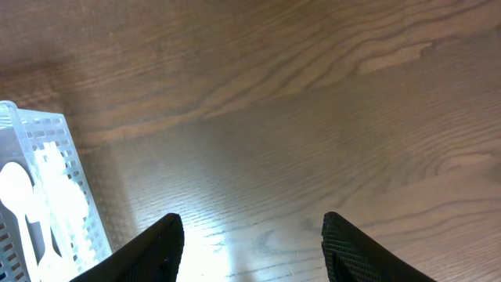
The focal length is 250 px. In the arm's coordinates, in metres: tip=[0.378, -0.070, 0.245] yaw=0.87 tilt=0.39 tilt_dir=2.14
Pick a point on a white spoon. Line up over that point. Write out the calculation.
White spoon: pixel (16, 190)
Spot straight below the gripper: (226, 154)
Error right in the picture ~ -0.265 m
Error up in the picture ~ -0.046 m
Picture right, in the arm's axes = (cos(yaw), sin(yaw)) = (cos(0.87), sin(0.87)) = (0.645, 0.764)
Picture up, in the arm's axes = (-sin(yaw), cos(yaw)) = (-0.764, 0.645)
Move = error right * picture right + error up * picture up = -0.265 * (0.645, 0.764) + (-0.046) * (-0.764, 0.645) = (-0.136, -0.232) m
New position = tip + move = (0.378, -0.070) + (-0.136, -0.232) = (0.242, -0.302) m
Distance to move = sqrt((-0.136)**2 + (-0.232)**2) = 0.269 m
Lined up before the move (within 0.02 m)? 0.269 >= 0.02, so no
